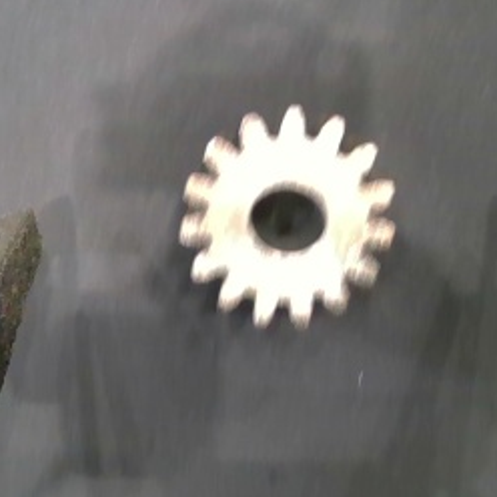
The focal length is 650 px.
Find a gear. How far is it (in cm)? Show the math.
Pixel: (285, 227)
Edges: (284, 304), (293, 106)
Span in pixels = √((293 − 284)² + (304 − 106)²) = 198 px
True span ≈ 3.8 cm
Distance from the camera = focal length × true span / span in pixels = 650 × 3.8 / 198 = 12.5 cm
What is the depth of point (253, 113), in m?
0.146
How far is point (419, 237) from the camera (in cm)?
15.2
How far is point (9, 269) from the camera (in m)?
0.111
